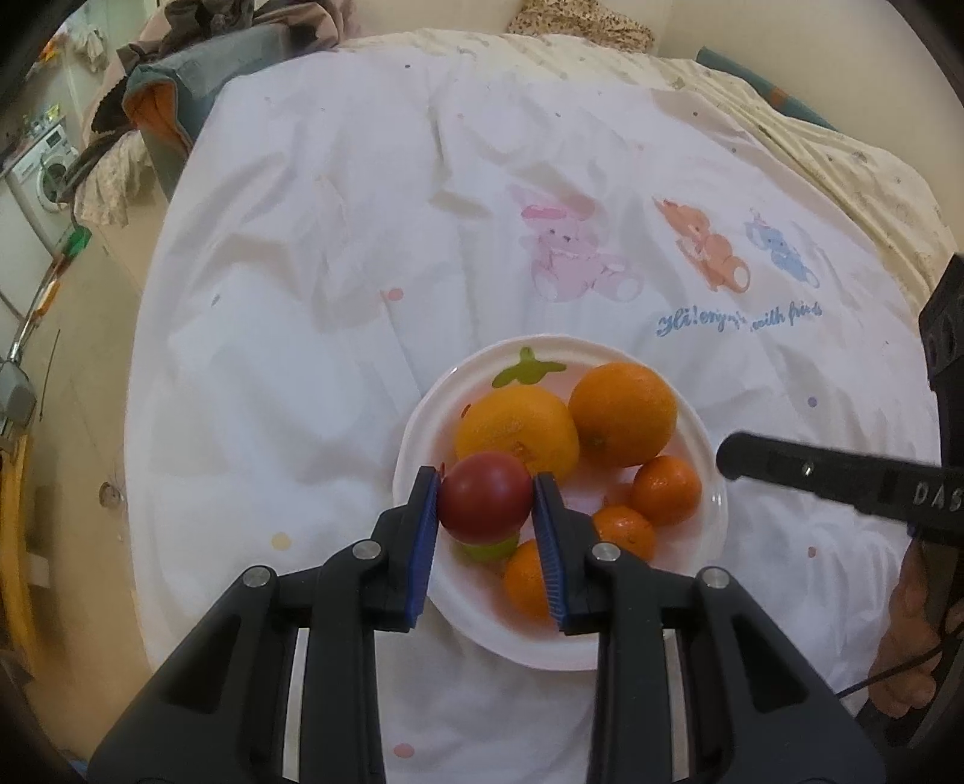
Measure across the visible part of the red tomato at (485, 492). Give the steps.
Real span ≈ 2.9 cm
Endpoints: (485, 452), (485, 543)
Span in the image = 543 − 452 = 91 px
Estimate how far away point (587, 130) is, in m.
0.415
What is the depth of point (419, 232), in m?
0.279
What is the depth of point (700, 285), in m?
0.284
